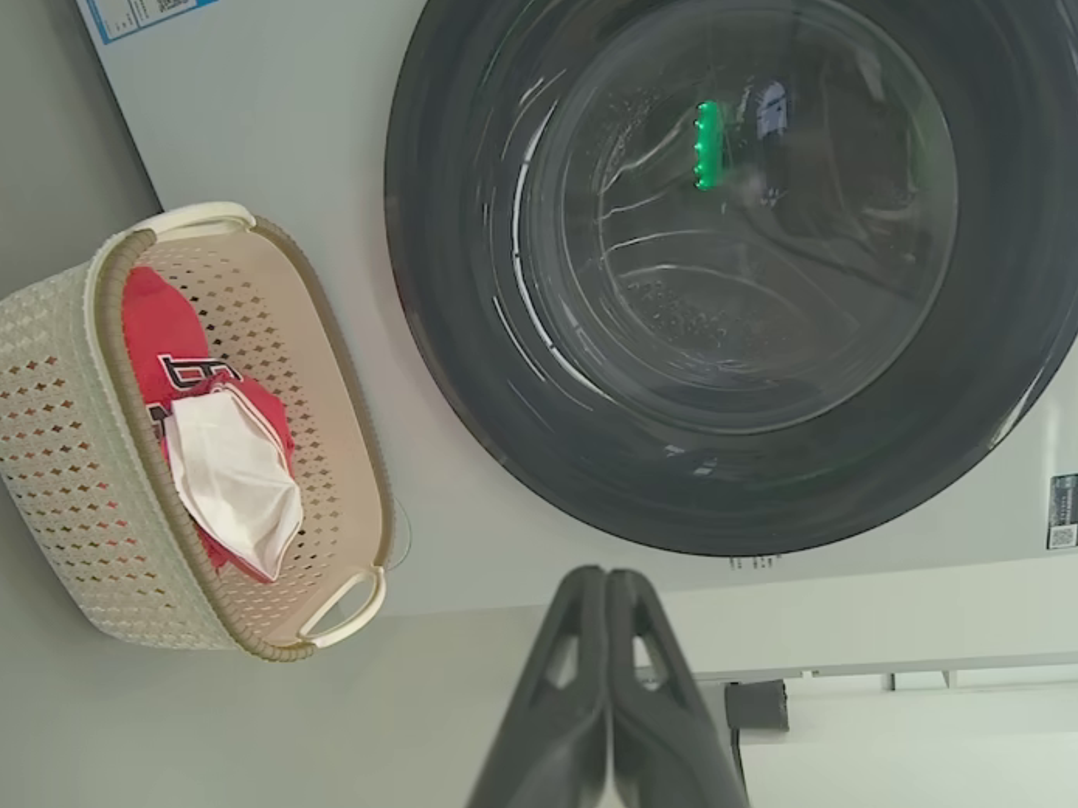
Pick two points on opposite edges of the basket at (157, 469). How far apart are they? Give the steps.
True size ≈ 23.7 cm
Opposite edges: (29, 528), (352, 380)
Size in the image = √((352 - 29)² + (528 - 380)²) = 355 px
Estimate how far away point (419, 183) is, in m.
0.49
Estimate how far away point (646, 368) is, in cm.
58.1
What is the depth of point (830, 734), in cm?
328.2
